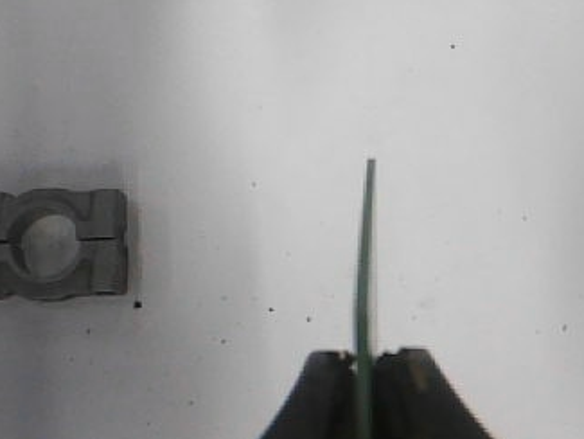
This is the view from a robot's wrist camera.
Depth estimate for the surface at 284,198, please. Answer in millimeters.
326 mm
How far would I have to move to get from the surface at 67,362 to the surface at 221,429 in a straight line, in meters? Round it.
0.06 m
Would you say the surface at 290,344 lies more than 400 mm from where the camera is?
no
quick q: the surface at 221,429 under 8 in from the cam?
no
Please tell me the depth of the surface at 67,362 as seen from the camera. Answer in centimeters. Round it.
32 cm
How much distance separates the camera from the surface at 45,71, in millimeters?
351 mm
